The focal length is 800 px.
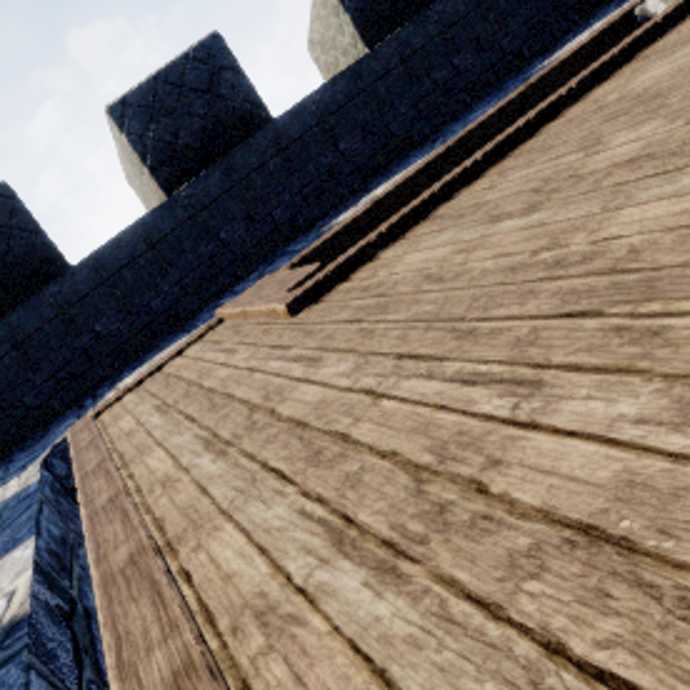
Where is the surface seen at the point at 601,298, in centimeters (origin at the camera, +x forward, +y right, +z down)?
(204, 61, -9)

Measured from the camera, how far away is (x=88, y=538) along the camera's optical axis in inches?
108

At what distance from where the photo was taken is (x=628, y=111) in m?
3.85

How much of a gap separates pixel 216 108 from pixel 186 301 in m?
1.90

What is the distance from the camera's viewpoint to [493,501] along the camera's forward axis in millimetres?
1473

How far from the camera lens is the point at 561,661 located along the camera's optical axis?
3.34 ft

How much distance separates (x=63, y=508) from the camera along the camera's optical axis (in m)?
4.95

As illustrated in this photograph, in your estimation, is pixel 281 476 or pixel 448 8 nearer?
pixel 281 476

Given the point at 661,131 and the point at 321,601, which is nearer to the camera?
the point at 321,601

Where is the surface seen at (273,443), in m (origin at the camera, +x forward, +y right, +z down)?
(2.58, -0.24, 0.33)

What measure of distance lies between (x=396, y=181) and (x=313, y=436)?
468 cm

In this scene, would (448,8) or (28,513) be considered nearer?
(28,513)

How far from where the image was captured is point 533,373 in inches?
73.7

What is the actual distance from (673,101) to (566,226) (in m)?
1.03

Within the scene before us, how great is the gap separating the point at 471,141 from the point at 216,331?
8.53 feet

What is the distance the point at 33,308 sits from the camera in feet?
24.0

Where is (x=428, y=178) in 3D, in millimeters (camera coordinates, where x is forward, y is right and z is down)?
(6696, 626, -1252)

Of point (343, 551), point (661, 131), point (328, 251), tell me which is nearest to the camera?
point (343, 551)

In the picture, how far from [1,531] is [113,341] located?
3.62 m

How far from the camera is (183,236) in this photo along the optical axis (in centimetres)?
779

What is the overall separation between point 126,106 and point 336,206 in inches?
87.0

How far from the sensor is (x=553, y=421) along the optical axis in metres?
1.61

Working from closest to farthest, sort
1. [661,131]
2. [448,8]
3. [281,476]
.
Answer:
[281,476], [661,131], [448,8]
